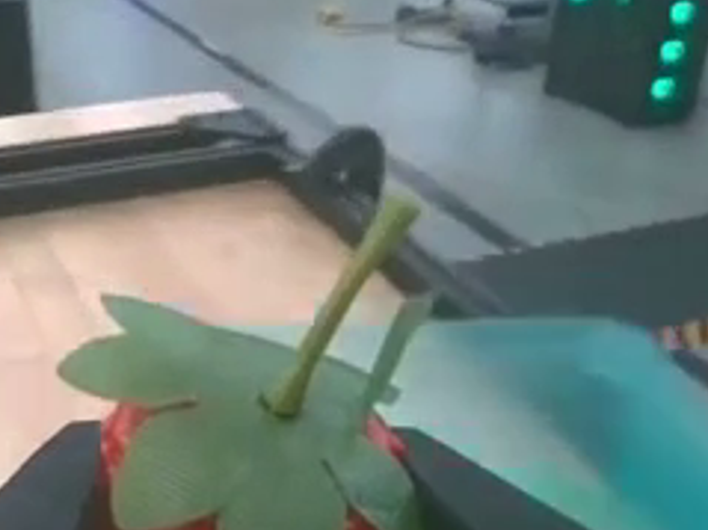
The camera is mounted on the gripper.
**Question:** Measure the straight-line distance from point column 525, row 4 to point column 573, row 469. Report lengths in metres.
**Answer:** 3.95

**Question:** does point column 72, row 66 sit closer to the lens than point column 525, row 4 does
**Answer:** Yes

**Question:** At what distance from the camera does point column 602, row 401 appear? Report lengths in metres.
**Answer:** 0.39

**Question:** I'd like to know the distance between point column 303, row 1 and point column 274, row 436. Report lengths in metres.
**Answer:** 4.67

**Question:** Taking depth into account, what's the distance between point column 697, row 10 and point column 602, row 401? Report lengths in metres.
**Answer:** 3.29

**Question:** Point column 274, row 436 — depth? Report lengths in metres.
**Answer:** 0.09

